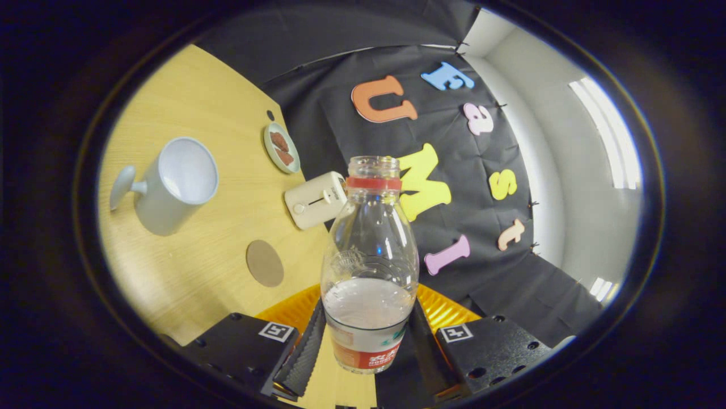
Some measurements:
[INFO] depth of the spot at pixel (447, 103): 82.9 centimetres
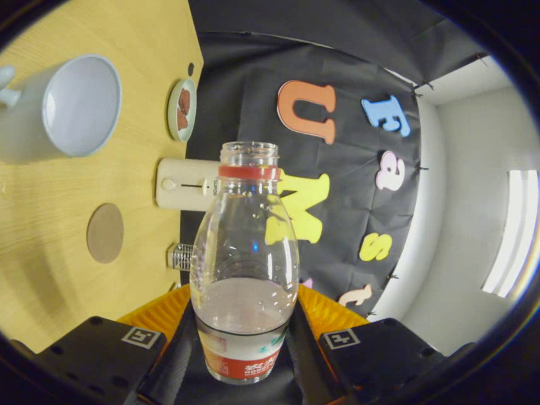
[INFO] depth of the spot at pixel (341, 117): 90.7 centimetres
